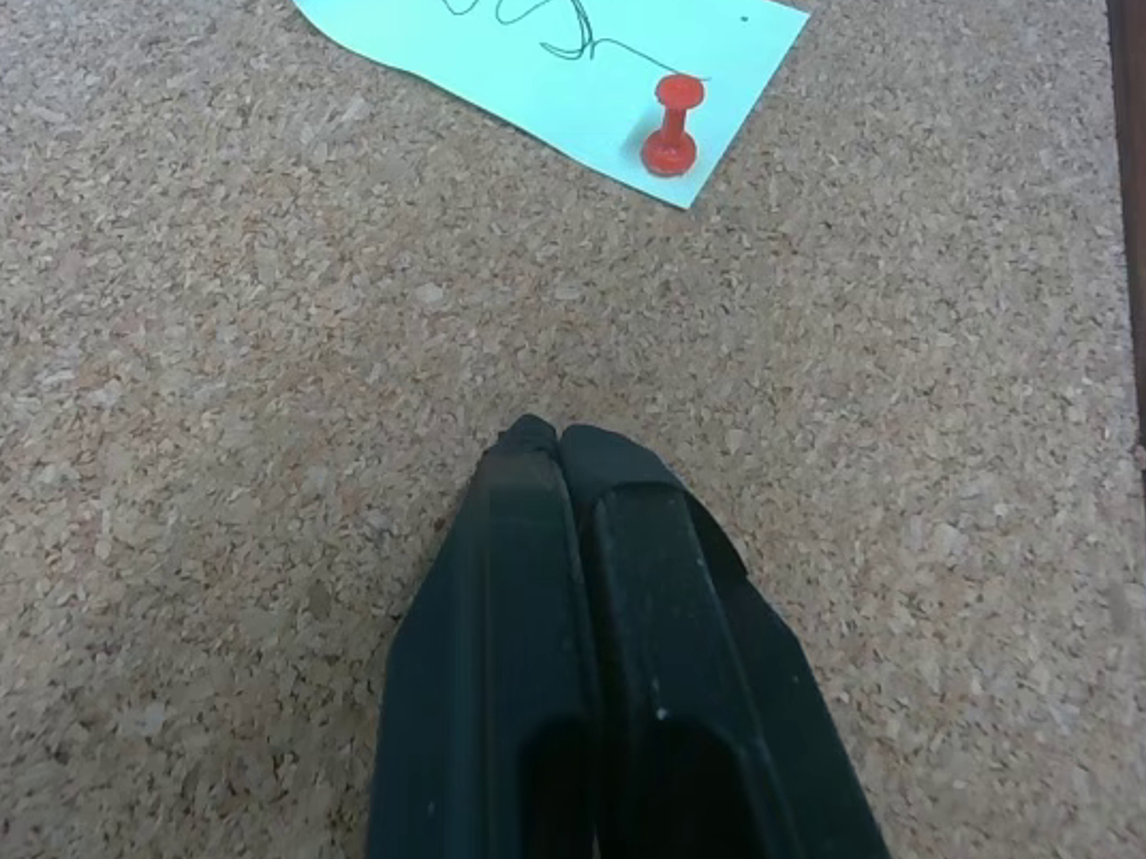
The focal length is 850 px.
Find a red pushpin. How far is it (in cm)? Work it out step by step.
Location: (668, 152)
Endpoints: (666, 177), (677, 72)
Apparent span = √((677 - 666)² + (177 - 72)²) = 106 px
Real span ≈ 1.5 cm
Distance from the camera = focal length × real span / apparent span = 850 × 1.5 / 106 = 12.0 cm
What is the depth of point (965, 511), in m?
0.11
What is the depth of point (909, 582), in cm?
10.1
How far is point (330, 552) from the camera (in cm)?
9.9
